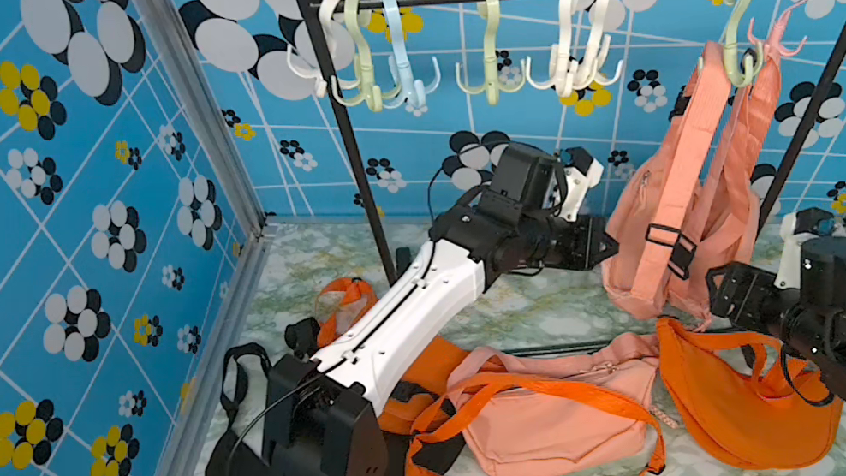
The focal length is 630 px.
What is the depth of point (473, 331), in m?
1.06
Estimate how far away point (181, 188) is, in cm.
102.7
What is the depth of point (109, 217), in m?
0.85
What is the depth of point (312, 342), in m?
1.02
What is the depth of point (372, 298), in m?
1.08
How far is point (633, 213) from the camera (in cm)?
98.2
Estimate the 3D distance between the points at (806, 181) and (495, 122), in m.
0.60
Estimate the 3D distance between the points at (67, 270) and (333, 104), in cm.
39.1
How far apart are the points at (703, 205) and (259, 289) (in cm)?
78.2
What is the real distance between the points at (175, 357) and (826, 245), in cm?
99.0
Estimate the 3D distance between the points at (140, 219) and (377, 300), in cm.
36.7
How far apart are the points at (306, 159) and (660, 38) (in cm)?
65.7
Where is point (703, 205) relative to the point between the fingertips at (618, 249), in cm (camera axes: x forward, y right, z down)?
5.6, 12.7, -6.3
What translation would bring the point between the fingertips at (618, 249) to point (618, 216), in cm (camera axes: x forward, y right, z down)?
14.6, 2.4, -5.8
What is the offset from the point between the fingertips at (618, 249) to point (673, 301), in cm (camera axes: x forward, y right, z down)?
18.9, 11.8, 7.6
